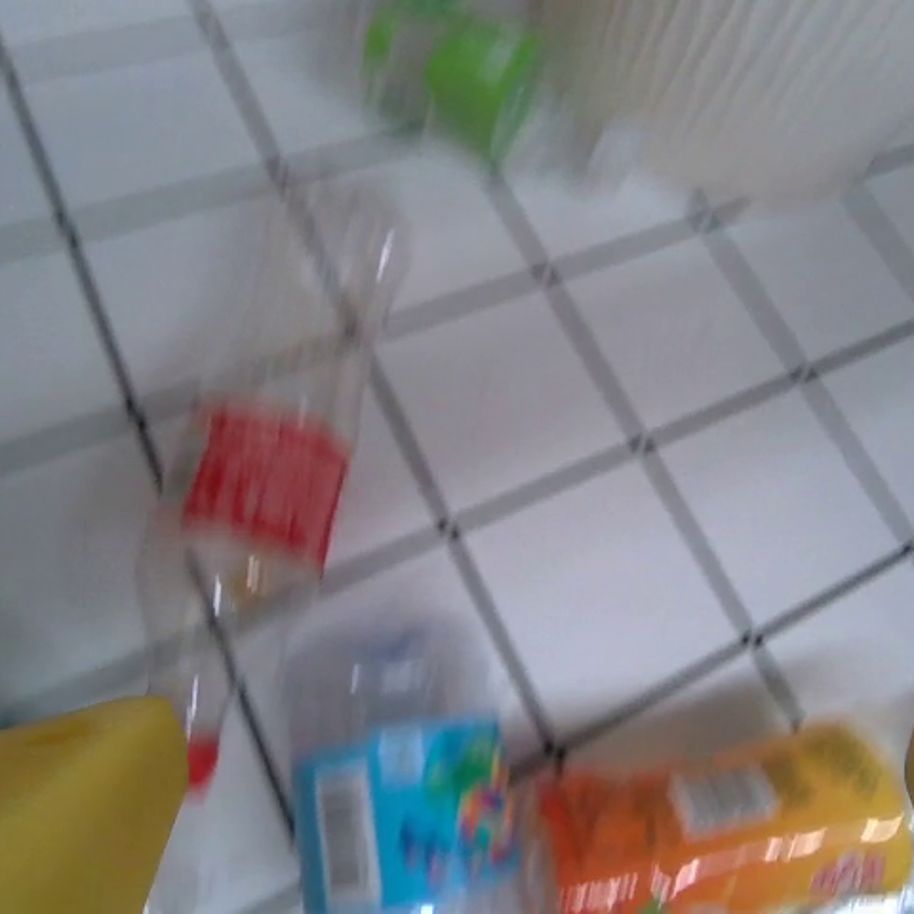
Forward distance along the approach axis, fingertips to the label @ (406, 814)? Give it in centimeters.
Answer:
8.1 centimeters.
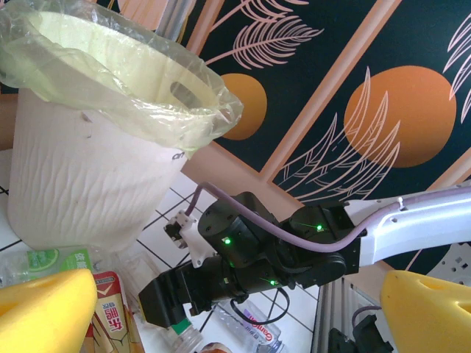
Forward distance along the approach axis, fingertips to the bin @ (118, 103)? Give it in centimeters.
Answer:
23.7 centimeters.
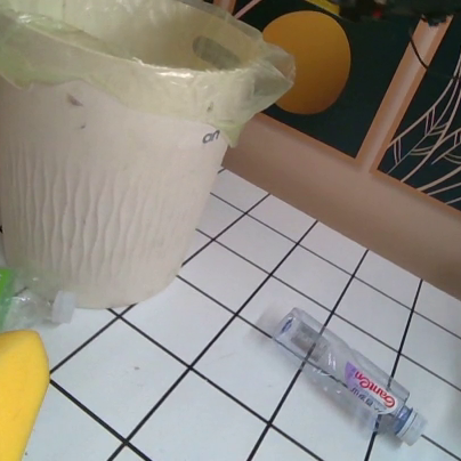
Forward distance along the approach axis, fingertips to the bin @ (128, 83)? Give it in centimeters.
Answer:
27.5 centimeters.
